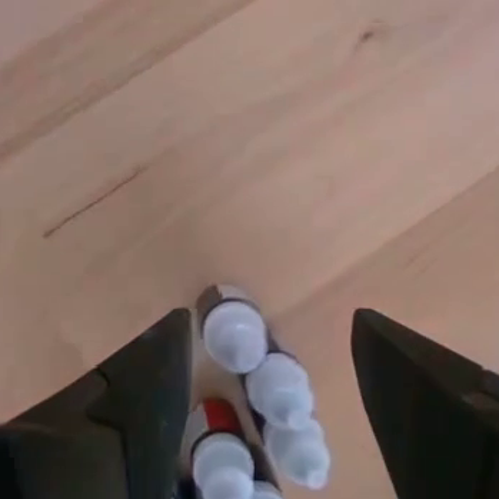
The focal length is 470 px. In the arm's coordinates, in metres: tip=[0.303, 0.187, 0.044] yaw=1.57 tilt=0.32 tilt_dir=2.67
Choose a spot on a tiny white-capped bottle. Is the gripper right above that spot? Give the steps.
Tiny white-capped bottle: pixel (230, 322)
Going straight down, the gripper lands at: (245, 317)
Offset right in the picture: about -0.004 m
Offset up in the picture: about -0.002 m
Picture right, in the arm's axes = (cos(yaw), sin(yaw)) = (cos(1.57), sin(1.57)) = (0.001, 1.000)
Picture up, in the arm's axes = (-sin(yaw), cos(yaw)) = (-1.000, 0.001)
Move = offset right * picture right + offset up * picture up = -0.004 * (0.001, 1.000) + (-0.002) * (-1.000, 0.001) = (0.002, -0.004) m
Goal = tip + move = (0.303, 0.187) + (0.002, -0.004) = (0.305, 0.183) m
Length of the move = sqrt(0.002^2 + (-0.004)^2) = 0.004 m
Lined up (within 0.02 m)? 0.004 < 0.02, so yes
